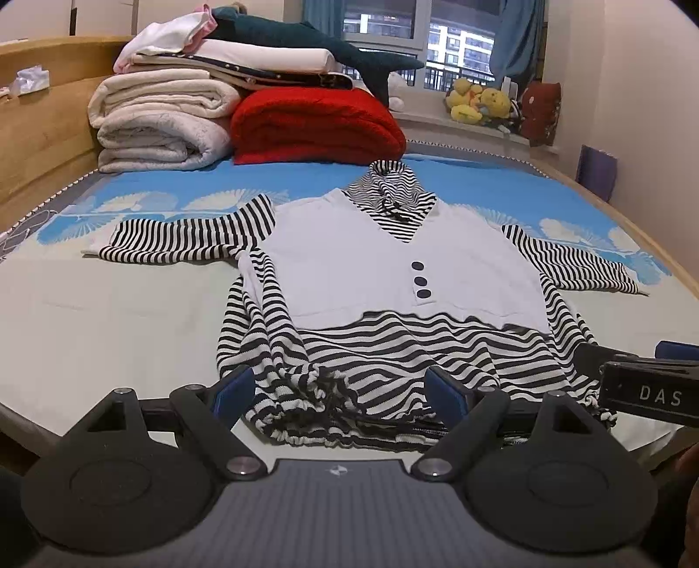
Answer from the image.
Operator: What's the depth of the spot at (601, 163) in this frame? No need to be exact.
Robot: Roughly 112 cm.
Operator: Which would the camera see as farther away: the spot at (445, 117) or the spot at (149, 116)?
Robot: The spot at (445, 117).
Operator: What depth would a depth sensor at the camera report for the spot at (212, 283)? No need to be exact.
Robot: Roughly 44 cm.
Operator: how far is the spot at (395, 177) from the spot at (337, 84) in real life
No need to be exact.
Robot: Roughly 45 cm.
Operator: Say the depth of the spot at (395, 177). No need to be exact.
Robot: Roughly 85 cm.
